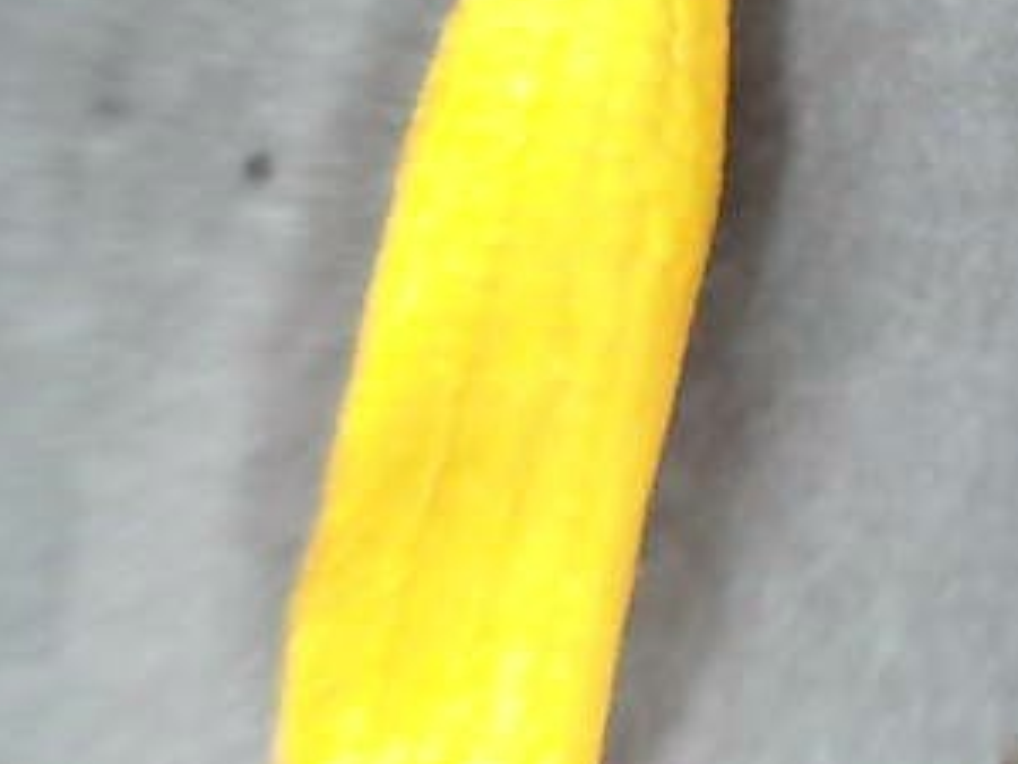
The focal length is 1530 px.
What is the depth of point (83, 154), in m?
0.218
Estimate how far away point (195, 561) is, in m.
0.214
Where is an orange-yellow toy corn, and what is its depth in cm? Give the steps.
Pixel: (459, 606)
Endpoints: (359, 347), (671, 413)
Span in pixels = sqrt((671 - 359)^2 + (413 - 347)^2) = 319 px
Real span ≈ 3.9 cm
Distance from the camera = focal length * real span / span in pixels = 1530 * 3.9 / 319 = 18.7 cm
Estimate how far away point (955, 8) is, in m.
0.202
